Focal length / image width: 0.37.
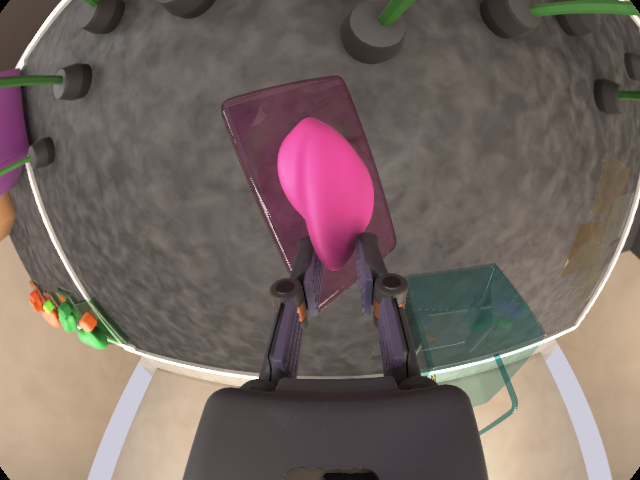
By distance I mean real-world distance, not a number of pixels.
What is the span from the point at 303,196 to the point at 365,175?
52 mm

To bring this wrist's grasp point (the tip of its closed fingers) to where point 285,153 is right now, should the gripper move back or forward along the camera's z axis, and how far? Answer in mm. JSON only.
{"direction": "back", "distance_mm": 21}

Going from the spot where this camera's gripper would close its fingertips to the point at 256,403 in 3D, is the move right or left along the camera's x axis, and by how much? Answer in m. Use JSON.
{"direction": "left", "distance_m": 0.026}

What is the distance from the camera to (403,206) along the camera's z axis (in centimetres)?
32.0

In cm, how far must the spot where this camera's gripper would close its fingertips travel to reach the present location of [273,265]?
26.7

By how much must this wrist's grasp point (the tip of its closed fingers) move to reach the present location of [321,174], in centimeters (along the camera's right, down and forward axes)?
(-1.0, -4.5, -2.8)

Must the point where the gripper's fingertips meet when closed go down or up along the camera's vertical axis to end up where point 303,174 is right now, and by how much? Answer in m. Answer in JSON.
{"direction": "up", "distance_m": 0.045}

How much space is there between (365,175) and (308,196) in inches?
2.06

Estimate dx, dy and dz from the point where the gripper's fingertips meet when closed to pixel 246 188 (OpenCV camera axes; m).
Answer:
(-0.115, -0.087, 0.184)

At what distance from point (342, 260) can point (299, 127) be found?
75 mm

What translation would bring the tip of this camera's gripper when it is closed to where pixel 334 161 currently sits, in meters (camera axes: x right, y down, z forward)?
(-0.004, -0.053, -0.023)

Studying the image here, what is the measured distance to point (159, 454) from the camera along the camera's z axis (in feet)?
4.44

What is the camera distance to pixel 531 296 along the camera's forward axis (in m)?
0.41

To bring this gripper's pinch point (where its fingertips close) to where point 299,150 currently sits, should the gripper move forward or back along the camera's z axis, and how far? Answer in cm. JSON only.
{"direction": "back", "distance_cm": 2.4}

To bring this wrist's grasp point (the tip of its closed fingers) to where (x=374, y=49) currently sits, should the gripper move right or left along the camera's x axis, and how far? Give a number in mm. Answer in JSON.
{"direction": "right", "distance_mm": 43}

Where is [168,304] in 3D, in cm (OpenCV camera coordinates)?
(-36.2, 15.4, 47.1)

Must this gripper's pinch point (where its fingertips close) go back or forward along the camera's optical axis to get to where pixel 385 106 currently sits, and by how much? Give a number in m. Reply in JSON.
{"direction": "forward", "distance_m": 0.117}

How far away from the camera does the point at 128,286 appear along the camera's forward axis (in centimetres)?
45.8

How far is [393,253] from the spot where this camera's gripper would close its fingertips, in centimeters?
25.0

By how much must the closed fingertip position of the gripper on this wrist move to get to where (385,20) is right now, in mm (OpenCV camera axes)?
(50, -217, 10)
